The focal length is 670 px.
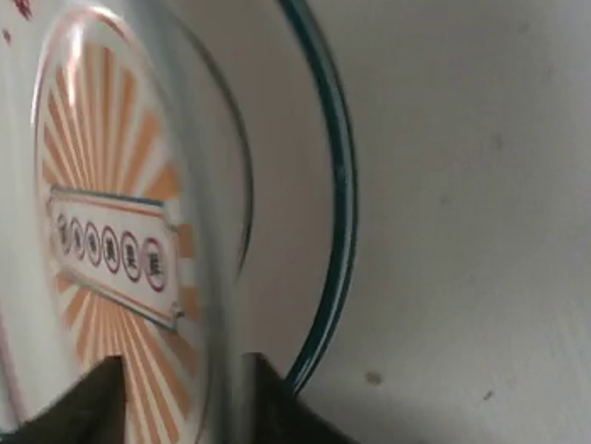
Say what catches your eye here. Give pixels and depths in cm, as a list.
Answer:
- orange plate [104,210]: 16.9 cm

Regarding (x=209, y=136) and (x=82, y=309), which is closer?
(x=82, y=309)

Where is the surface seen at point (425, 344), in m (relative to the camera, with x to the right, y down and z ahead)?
(0.038, 0.036, 0.200)

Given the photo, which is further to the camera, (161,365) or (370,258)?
(370,258)

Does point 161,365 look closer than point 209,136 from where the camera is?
Yes

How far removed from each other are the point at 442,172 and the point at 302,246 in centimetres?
4.4

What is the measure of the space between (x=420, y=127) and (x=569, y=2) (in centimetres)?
4.5

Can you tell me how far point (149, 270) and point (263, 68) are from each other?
0.241 feet

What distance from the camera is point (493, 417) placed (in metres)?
0.196

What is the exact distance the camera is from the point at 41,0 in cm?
17.9

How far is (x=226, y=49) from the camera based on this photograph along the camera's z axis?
0.201 metres

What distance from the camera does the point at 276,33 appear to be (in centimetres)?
19.7

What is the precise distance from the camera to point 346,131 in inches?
7.65

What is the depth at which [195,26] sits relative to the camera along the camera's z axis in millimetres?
204

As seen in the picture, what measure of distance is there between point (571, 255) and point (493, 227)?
0.067 ft

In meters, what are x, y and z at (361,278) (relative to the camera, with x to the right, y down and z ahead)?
(0.019, 0.017, 0.202)

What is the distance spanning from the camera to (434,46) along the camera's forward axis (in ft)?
0.619

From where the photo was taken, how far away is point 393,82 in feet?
0.634
